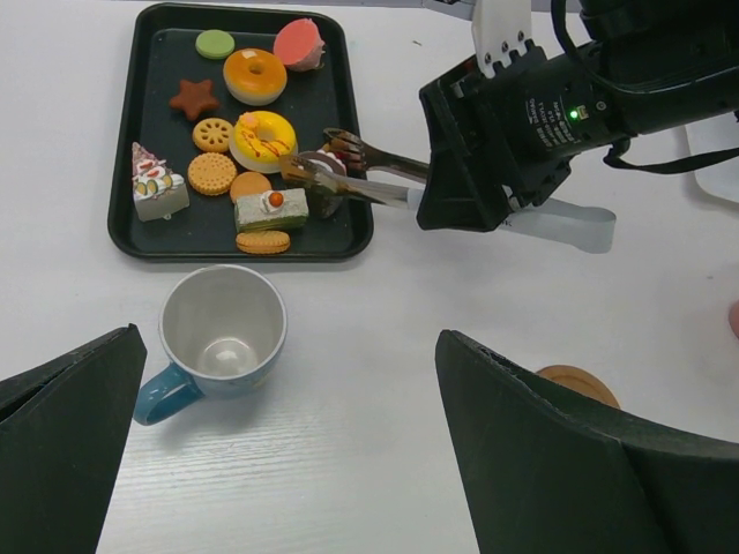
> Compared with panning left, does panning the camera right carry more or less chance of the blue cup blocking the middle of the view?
Less
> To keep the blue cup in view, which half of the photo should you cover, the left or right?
Right
